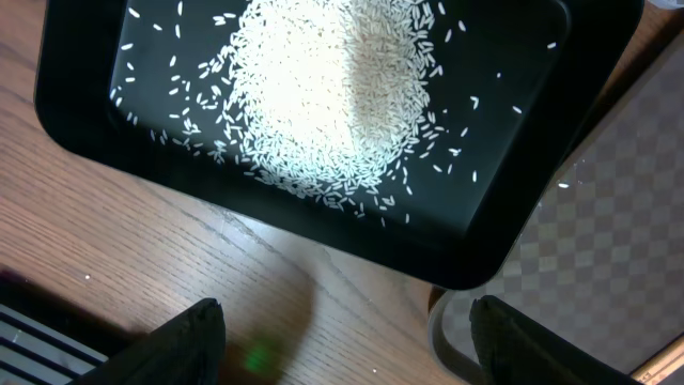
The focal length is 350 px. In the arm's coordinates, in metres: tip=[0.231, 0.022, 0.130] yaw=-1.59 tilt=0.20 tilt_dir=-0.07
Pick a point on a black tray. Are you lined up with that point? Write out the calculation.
Black tray: pixel (450, 247)
Where the gripper would land: (341, 191)
Offset right in the image ≈ 0.076 m
Offset up in the image ≈ -0.039 m
Image right, in the arm's axes = (cos(yaw), sin(yaw)) = (cos(-1.59), sin(-1.59)) = (-0.019, -1.000)
Image up, in the arm's axes = (-sin(yaw), cos(yaw)) = (1.000, -0.019)
Move = offset right × image right + offset up × image up = 0.076 × (-0.019, -1.000) + (-0.039) × (1.000, -0.019) = (-0.040, -0.075) m
Goal = tip + move = (0.231, 0.022) + (-0.040, -0.075) = (0.191, -0.053) m
Distance to move = √((-0.040)² + (-0.075)²) = 0.085 m
Lined up (within 0.02 m)? 0.085 ≥ 0.02, so no
